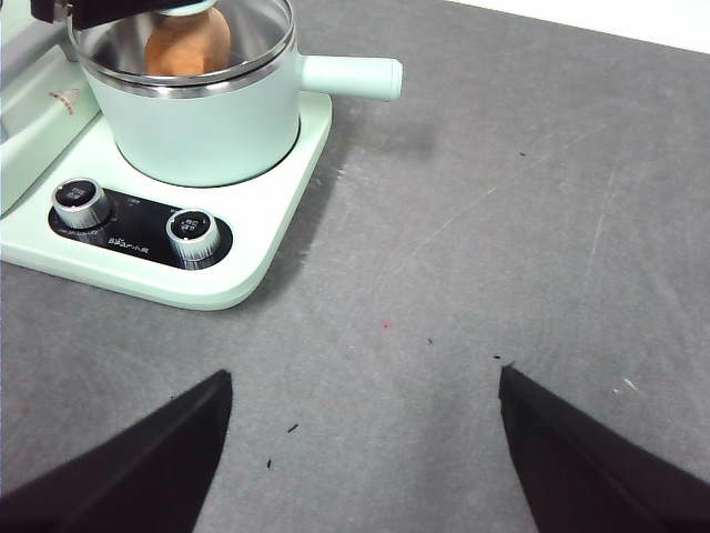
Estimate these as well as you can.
the potato located at (186, 42) along-axis offset from fingertips (millimetres): 291
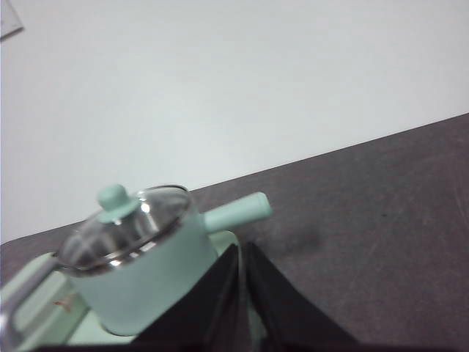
the pot located at (143, 282) along-axis offset from fingertips (millimetres): 158
